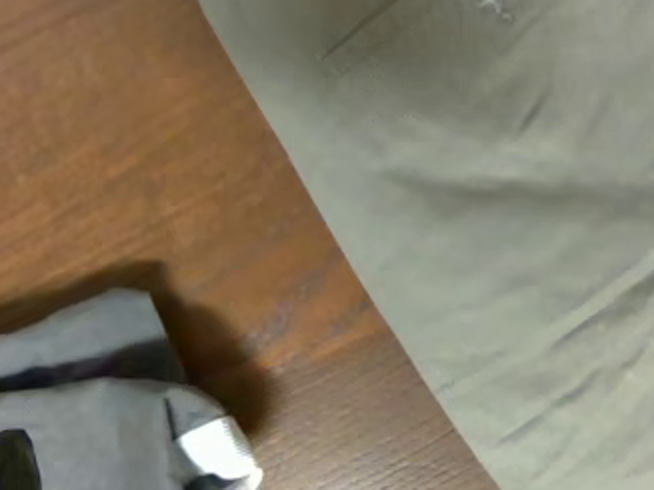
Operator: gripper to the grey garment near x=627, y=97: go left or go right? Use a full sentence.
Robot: The grey garment near x=627, y=97 lies to the gripper's right.
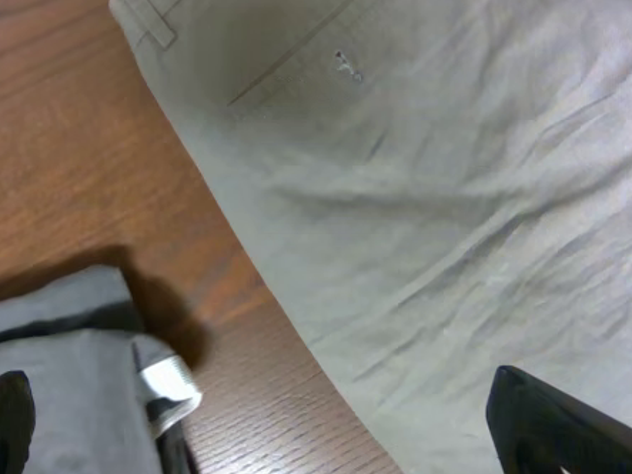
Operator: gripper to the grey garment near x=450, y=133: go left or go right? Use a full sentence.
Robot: The grey garment near x=450, y=133 lies to the gripper's right.
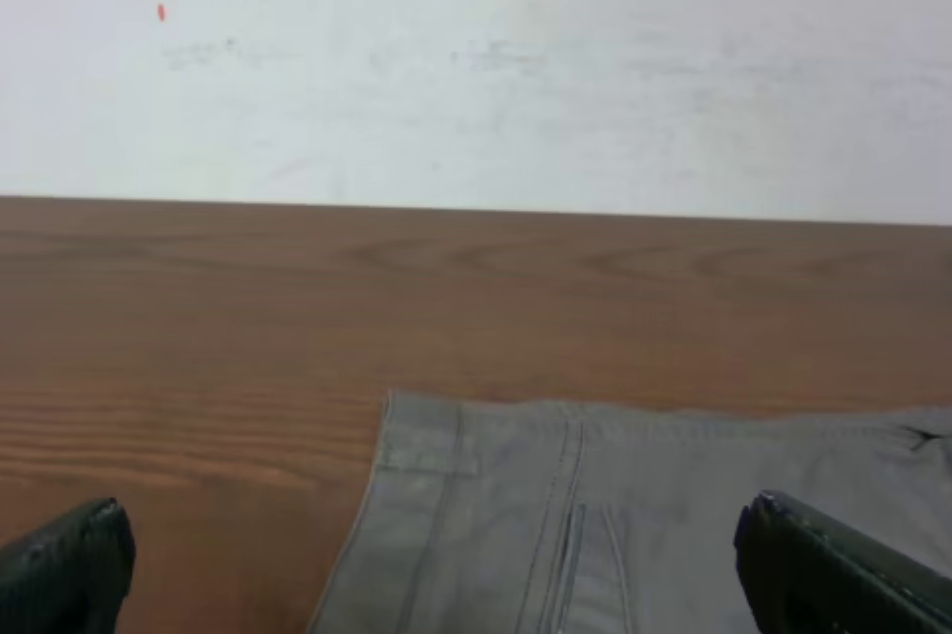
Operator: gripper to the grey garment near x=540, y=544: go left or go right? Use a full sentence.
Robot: The grey garment near x=540, y=544 lies to the gripper's right.
